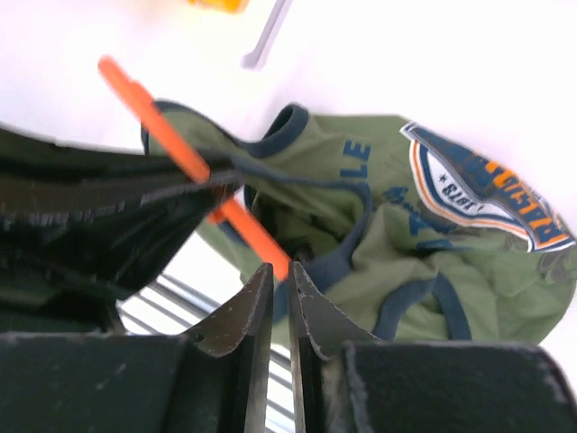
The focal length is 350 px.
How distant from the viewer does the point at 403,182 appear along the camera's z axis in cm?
34.8

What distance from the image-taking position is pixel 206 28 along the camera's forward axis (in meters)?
0.42

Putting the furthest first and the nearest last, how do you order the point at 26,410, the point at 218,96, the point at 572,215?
1. the point at 218,96
2. the point at 572,215
3. the point at 26,410

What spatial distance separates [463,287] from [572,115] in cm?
20.6

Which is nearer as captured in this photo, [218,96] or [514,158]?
[514,158]

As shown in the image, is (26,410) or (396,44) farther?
(396,44)

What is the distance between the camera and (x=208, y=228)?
37.6cm

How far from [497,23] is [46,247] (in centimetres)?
43.7

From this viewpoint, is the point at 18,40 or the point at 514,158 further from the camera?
the point at 18,40

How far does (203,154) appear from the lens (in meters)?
0.18

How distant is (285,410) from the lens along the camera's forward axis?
1.321 feet

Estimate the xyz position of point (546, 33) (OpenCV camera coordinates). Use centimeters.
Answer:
(25.9, -18.6, 35.1)

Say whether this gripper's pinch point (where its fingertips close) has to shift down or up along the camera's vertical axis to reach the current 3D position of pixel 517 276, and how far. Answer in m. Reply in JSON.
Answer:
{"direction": "down", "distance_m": 0.033}

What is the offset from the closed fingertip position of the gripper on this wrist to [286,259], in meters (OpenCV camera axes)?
(0.003, 0.000, 0.034)

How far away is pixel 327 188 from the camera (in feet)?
1.03

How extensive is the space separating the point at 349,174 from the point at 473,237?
0.13 meters

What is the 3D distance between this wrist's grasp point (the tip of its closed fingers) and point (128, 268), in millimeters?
75

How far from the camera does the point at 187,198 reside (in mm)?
172

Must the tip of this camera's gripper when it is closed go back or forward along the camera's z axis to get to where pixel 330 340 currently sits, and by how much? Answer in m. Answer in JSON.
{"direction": "back", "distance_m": 0.076}

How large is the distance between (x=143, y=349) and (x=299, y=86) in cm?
40.3

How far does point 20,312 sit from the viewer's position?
126 mm

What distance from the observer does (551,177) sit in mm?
349

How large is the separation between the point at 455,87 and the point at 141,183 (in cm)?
34.4

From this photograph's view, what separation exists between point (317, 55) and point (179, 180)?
0.978 feet

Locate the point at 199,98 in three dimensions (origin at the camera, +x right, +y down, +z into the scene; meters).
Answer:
(-0.107, -0.146, 0.425)

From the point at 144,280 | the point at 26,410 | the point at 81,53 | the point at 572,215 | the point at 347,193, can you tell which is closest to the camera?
the point at 26,410

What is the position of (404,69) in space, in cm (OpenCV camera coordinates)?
(12.5, -16.1, 37.8)
